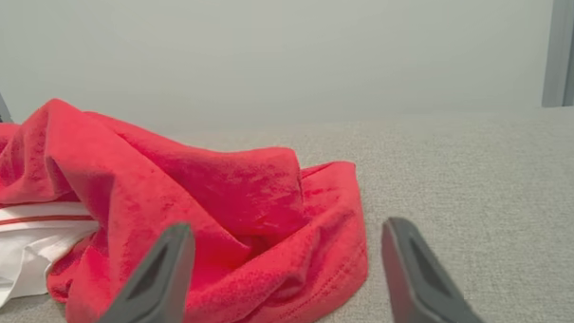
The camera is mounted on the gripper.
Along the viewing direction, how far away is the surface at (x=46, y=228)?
27.1 centimetres
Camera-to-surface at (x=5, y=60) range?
83.9 centimetres
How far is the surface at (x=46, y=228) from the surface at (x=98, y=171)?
10.0 centimetres
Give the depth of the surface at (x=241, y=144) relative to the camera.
43.6 centimetres
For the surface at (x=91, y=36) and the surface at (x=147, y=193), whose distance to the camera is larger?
The surface at (x=91, y=36)
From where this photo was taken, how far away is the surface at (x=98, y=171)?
20.0 centimetres
